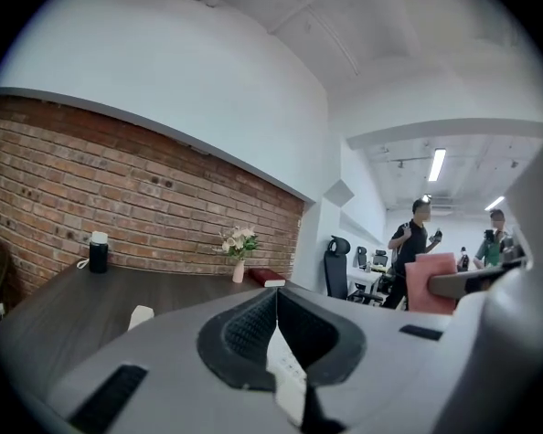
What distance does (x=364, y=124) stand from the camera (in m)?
1.048

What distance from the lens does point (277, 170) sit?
2.924ft

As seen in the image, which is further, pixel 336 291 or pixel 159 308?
pixel 336 291

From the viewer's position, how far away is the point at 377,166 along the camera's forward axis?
274.0cm

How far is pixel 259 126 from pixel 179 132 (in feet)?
1.559

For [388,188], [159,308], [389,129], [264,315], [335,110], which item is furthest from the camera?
[388,188]

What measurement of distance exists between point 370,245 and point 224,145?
4.420 m

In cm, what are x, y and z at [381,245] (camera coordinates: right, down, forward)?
(395.7, 101.7, 408.9)

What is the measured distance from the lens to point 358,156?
2.263 m

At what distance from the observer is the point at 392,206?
14.218 feet

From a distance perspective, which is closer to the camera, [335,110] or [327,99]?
[335,110]

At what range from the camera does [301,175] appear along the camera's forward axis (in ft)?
3.461

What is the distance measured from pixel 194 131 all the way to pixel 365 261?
11.050 ft

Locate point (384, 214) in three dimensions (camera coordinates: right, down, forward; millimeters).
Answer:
(4150, -112, 4201)

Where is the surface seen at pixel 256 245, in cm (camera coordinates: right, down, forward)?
(-9.0, 16.9, 80.4)

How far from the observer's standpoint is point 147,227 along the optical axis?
538 mm

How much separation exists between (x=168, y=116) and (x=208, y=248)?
0.703 meters

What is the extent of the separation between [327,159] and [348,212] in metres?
0.927

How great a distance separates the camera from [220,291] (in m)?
0.571

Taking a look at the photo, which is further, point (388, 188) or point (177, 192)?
point (388, 188)

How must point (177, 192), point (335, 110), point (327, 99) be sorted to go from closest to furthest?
point (177, 192) → point (335, 110) → point (327, 99)

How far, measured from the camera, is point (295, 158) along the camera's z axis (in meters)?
1.008

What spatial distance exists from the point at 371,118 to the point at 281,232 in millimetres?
1427
